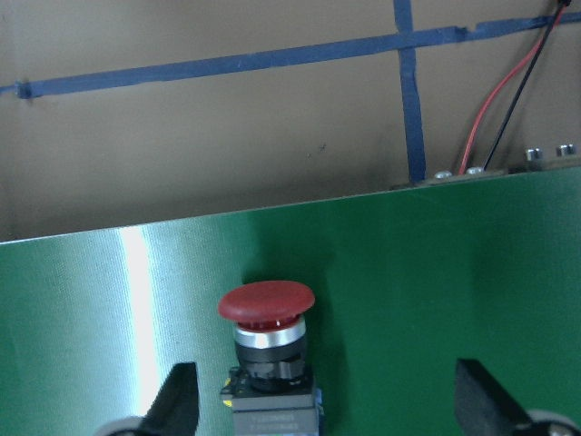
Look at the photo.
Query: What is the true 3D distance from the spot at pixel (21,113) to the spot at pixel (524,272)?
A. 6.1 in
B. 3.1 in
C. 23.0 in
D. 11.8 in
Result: D. 11.8 in
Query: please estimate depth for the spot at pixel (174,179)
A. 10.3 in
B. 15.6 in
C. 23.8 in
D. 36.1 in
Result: A. 10.3 in
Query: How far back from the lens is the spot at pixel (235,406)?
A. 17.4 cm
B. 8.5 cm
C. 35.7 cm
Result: A. 17.4 cm
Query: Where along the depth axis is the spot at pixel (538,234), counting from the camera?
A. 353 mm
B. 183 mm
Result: B. 183 mm
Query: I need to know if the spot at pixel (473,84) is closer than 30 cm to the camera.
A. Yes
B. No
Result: A. Yes
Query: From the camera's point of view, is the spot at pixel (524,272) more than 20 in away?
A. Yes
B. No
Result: B. No
